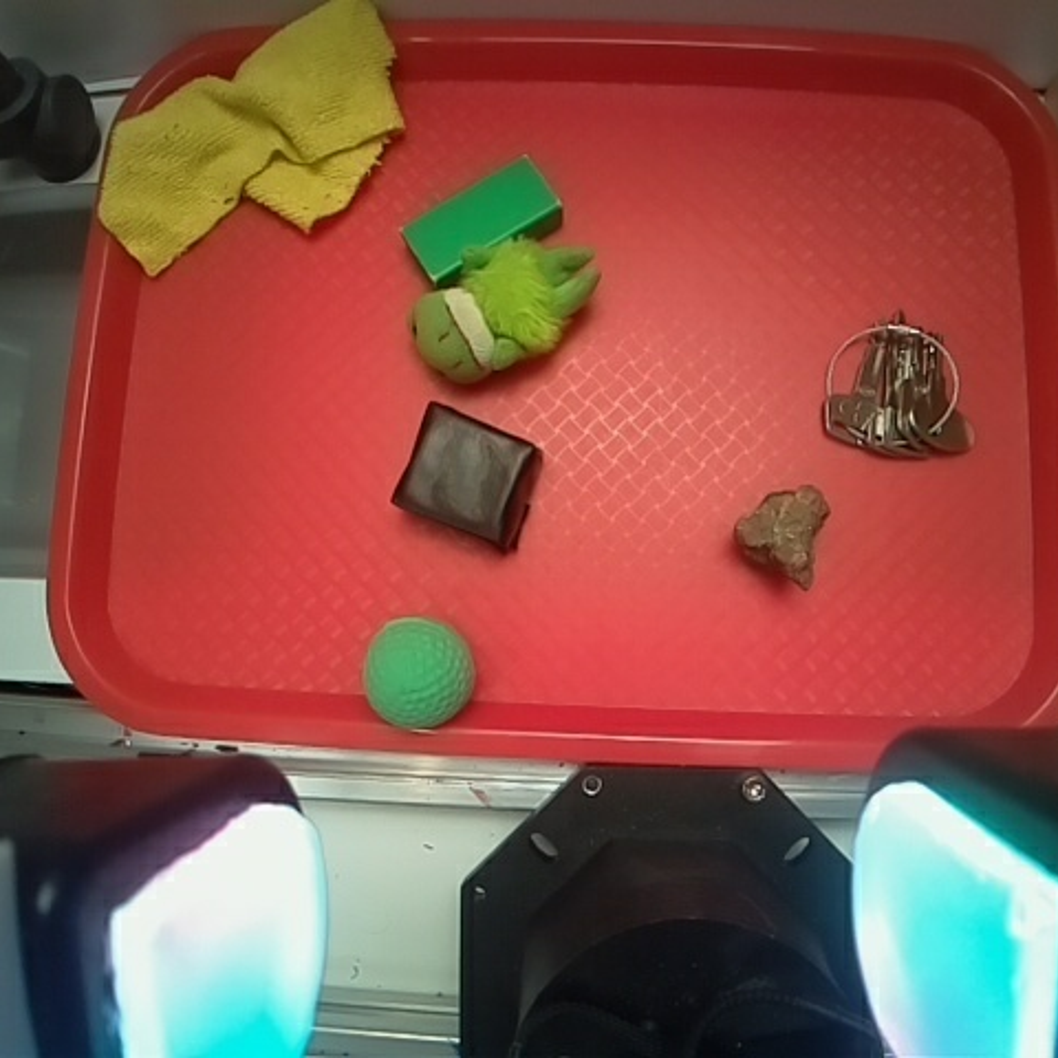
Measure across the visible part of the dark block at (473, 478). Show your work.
True size ≈ 4.6 cm
Edges: (412, 452), (528, 502)
Apparent size = √((528 − 412)² + (502 − 452)²) = 126 px
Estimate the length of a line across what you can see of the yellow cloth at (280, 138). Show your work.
True size ≈ 13.3 cm
Edges: (113, 235), (388, 76)
Apparent size = √((388 − 113)² + (235 − 76)²) = 318 px
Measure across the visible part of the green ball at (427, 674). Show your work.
True size ≈ 3.7 cm
Edges: (364, 674), (474, 674)
Apparent size = 474 − 364 = 110 px
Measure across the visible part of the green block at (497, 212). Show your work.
True size ≈ 6.0 cm
Edges: (415, 255), (550, 186)
Apparent size = √((550 − 415)² + (255 − 186)²) = 152 px
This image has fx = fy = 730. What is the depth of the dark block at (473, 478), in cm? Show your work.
Depth = focal length × true size ÷ apparent size = 730 × 4.6 ÷ 126 = 26.7 cm
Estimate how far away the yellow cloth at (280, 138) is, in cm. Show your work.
Depth = focal length × true size ÷ apparent size = 730 × 13.3 ÷ 318 = 30.5 cm
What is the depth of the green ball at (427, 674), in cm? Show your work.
Depth = focal length × true size ÷ apparent size = 730 × 3.7 ÷ 110 = 24.6 cm
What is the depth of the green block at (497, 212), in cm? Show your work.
Depth = focal length × true size ÷ apparent size = 730 × 6.0 ÷ 152 = 28.8 cm
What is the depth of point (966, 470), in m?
0.28
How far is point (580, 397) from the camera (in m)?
0.29
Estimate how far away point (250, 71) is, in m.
0.29
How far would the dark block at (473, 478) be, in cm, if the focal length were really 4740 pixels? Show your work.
Depth = focal length × true size ÷ apparent size = 4740 × 4.6 ÷ 126 = 173.0 cm
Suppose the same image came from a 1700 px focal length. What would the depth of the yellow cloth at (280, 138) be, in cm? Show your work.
Depth = focal length × true size ÷ apparent size = 1700 × 13.3 ÷ 318 = 71.1 cm
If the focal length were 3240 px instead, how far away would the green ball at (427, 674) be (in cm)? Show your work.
Depth = focal length × true size ÷ apparent size = 3240 × 3.7 ÷ 110 = 109.0 cm
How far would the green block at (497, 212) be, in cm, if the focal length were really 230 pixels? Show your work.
Depth = focal length × true size ÷ apparent size = 230 × 6.0 ÷ 152 = 9.1 cm
